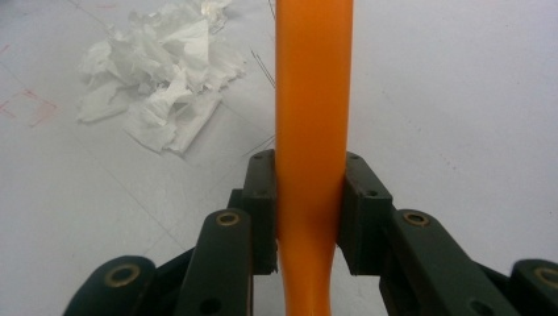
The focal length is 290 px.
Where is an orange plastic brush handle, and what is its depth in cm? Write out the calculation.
Position in the image: (312, 99)
Opposite edges: (275, 158), (345, 158)
Size in pixels = 345 - 275 = 70 px
Real size: about 2.1 cm
Depth = focal length * real size / size in pixels = 290 * 2.1 / 70 = 8.7 cm
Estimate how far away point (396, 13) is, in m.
0.272
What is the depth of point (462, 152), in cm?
19.1
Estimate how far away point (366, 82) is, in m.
0.227
